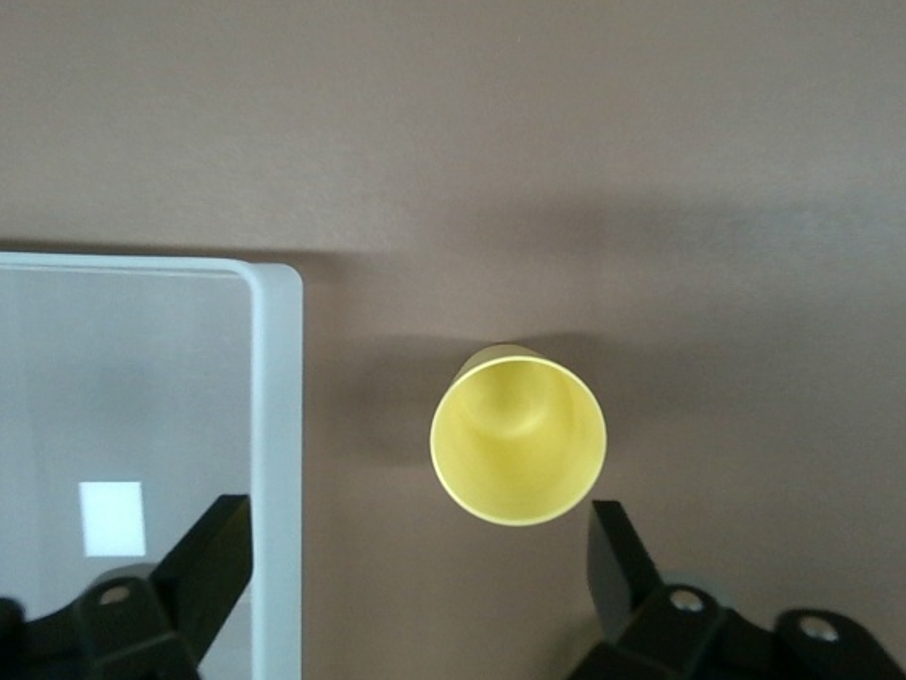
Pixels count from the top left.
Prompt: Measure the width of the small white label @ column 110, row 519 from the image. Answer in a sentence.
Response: From the image, the width of the small white label @ column 110, row 519 is estimated at 1.4 inches.

